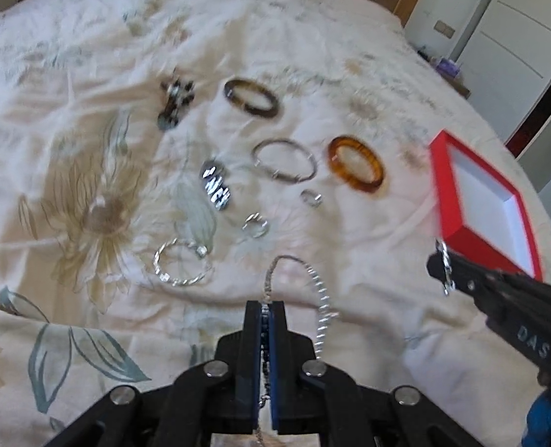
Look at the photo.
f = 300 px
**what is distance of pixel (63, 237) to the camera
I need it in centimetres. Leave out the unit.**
18

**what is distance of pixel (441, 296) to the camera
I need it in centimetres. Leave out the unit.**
26

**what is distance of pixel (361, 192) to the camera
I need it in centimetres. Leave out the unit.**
32

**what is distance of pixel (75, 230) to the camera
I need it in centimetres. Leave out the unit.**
19

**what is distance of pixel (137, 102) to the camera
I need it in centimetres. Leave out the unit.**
28

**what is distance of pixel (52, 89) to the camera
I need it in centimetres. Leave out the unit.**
25

